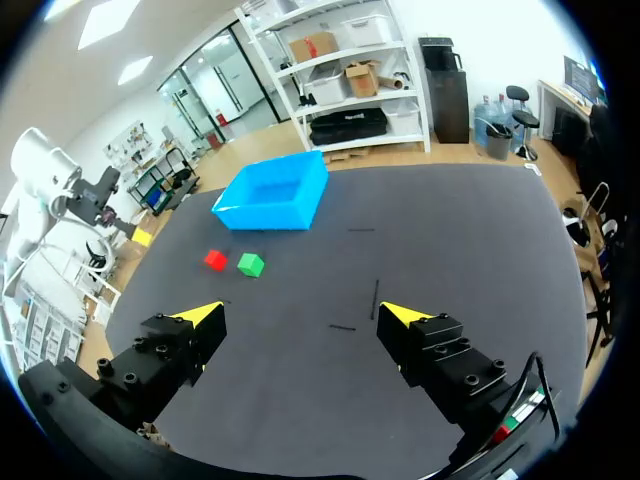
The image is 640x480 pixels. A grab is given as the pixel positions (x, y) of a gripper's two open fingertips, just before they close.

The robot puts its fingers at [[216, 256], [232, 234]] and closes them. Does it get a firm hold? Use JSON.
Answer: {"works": false, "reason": "finger_hits_object"}

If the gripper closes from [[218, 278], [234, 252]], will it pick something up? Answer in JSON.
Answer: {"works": false, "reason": "misses"}

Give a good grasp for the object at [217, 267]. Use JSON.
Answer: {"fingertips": [[207, 274], [222, 249]]}

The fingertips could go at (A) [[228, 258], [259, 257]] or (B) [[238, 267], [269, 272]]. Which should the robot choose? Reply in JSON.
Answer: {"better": "B", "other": "finger_hits_object"}

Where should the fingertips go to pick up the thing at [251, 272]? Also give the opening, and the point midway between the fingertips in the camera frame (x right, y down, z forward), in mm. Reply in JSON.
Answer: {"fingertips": [[248, 286], [267, 252]], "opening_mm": 71, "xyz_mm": [-90, 63, 364]}

